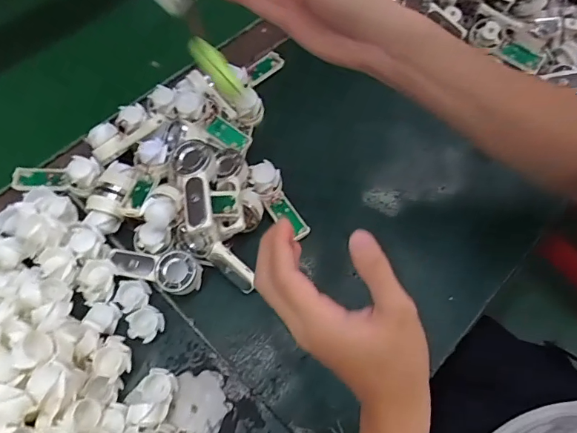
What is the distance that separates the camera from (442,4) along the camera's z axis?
54.1cm

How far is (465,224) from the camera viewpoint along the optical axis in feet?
1.73

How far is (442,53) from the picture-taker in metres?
0.35

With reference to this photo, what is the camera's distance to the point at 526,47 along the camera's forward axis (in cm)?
54.9

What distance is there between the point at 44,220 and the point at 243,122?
0.759ft

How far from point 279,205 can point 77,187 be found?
211 mm

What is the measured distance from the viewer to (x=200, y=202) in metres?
0.41

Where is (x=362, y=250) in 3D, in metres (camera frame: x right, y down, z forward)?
(0.050, 0.023, 0.301)

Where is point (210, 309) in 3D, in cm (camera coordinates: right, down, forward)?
(-7.6, 9.1, 43.7)

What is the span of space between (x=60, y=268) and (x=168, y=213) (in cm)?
11.1

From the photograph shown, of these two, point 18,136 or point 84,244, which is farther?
point 18,136

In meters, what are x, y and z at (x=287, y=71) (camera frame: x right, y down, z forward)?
(-0.001, -0.184, 0.569)

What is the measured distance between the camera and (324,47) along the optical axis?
0.35 meters

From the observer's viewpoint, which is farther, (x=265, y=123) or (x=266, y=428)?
(x=265, y=123)

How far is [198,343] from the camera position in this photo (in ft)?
1.39

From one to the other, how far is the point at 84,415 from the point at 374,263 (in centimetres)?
27.4

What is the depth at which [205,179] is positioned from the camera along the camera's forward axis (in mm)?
412

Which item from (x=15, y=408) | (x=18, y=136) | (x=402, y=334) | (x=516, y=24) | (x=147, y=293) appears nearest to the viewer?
(x=402, y=334)

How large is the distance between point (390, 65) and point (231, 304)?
262 mm

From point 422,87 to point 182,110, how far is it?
0.788 feet

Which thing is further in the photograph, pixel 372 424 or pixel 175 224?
pixel 175 224

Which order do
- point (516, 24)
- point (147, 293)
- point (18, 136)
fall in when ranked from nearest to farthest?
point (147, 293) < point (516, 24) < point (18, 136)

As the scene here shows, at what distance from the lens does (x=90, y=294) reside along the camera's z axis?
0.42 meters
